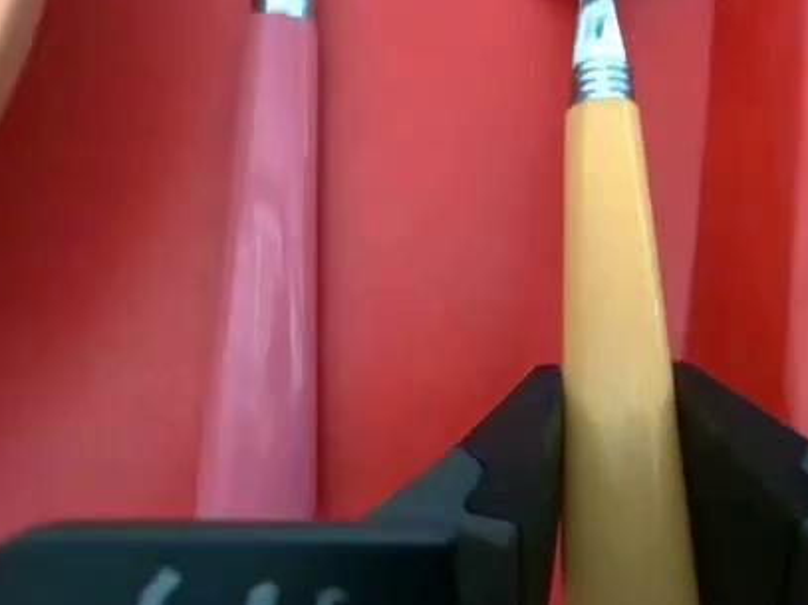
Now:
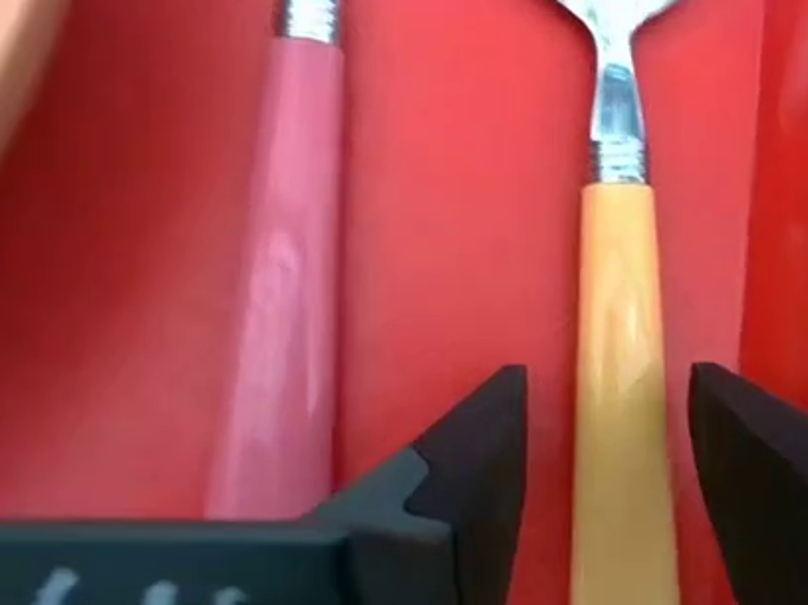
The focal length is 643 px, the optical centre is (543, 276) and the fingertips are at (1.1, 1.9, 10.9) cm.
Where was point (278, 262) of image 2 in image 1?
[262, 231]
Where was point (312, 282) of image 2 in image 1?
[293, 246]
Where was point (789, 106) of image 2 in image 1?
[733, 76]
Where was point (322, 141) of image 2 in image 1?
[299, 113]
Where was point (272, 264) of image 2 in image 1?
[256, 233]
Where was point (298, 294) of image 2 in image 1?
[281, 265]
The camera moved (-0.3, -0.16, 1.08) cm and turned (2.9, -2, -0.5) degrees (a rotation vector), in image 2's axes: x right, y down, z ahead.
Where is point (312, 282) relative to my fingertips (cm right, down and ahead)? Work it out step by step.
In image 1: (293, 246)
Lens distortion: small
With the camera's turn undone = (293, 246) rotated by (-2.9, 2, 0.5) degrees = (319, 277)
Disparity in x = 319 - 312 = 7 px, too small to triangulate
Estimated depth: about 9.9 cm
Right of the camera = (x - centre x) * depth / focal length = (312 - 543) * 9.9 / 643 = -3.6 cm
Down from the camera = (y - centre y) * depth / focal length = (282 - 276) * 9.9 / 643 = 0.1 cm
From the fingertips = (right, down, depth) - fingertips = (-3.6, 0.1, 9.9) - (1.1, 1.9, 10.9) = (-4.7, -1.8, -1.0) cm
Between the fingers? no
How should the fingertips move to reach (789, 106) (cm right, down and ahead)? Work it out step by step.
In image 1: (733, 76)
Lens distortion: small
With the camera's turn undone = (733, 76) rotated by (-2.9, 2, 0.5) degrees = (756, 111)
Disparity in x = 756 - 789 = -33 px
Pixels from centre = 756 - 543 = 213 px
Depth = (focal length * move right - pixels from centre * move ahead) / disparity = (643 * (-0.3) - 213 * 1.08) / (-33) = (-192.9 - 230.04) / (-33) = -422.94 / (-33) = 12.8 cm
Right of the camera = (x - centre x) * depth / focal length = (789 - 543) * 12.8 / 643 = 4.9 cm
Down from the camera = (y - centre y) * depth / focal length = (106 - 276) * 12.8 / 643 = -3.4 cm
From the fingertips = (right, down, depth) - fingertips = (4.9, -3.4, 12.8) - (1.1, 1.9, 10.9) = (3.8, -5.3, 1.9) cm
Between the fingers? no
